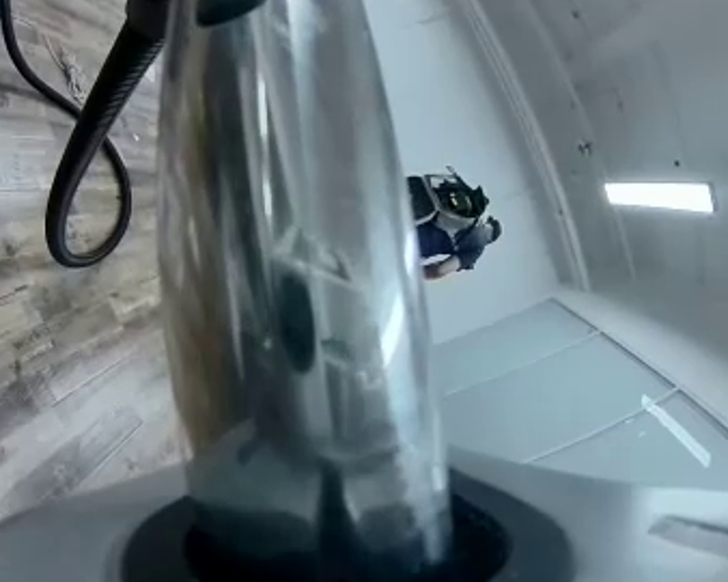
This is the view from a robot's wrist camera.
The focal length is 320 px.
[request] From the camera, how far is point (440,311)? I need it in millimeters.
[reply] 4092
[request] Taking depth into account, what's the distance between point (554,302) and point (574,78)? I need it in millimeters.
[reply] 2701
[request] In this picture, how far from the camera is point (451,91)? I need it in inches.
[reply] 134.2
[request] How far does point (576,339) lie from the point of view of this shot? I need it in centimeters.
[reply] 295.9
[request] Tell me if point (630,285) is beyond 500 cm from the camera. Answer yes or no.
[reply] No
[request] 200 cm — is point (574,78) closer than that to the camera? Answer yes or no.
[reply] No
